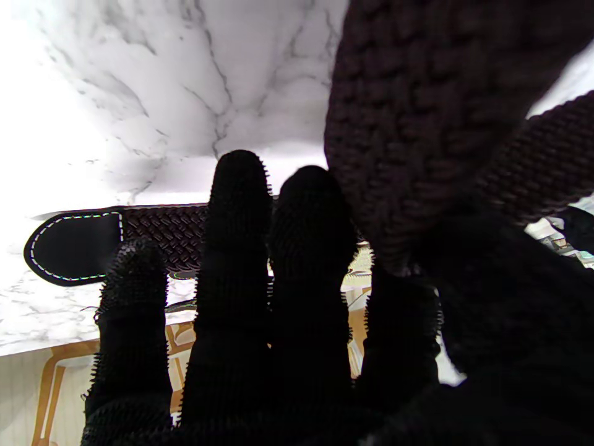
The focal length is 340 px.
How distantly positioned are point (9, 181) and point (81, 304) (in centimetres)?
18.8

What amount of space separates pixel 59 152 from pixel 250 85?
69 mm

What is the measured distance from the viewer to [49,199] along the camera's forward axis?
0.445 ft

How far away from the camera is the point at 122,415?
0.319ft

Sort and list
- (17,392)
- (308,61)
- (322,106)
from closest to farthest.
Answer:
(308,61), (322,106), (17,392)

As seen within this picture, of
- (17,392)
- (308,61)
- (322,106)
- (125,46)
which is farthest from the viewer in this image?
(17,392)

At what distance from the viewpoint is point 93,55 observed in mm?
86

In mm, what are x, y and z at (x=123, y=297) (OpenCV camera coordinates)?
(-60, 26, 115)

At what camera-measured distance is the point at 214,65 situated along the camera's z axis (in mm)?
100

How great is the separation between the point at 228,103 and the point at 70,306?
0.803 feet

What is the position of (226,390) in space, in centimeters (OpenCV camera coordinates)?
(-1.8, 4.3, 8.5)

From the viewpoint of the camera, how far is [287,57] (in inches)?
4.14

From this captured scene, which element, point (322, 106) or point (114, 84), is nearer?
point (114, 84)

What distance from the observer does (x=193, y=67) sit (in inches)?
3.88

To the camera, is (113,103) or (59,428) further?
(59,428)

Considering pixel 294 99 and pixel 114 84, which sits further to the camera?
pixel 294 99

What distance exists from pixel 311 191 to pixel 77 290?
0.229m

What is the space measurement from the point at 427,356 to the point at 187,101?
113 mm

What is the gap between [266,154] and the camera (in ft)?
0.495

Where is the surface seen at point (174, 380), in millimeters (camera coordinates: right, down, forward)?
(-213, 273, 583)

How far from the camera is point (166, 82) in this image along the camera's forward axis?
0.331 feet

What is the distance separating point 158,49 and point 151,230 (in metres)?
0.099

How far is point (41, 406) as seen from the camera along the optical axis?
447mm
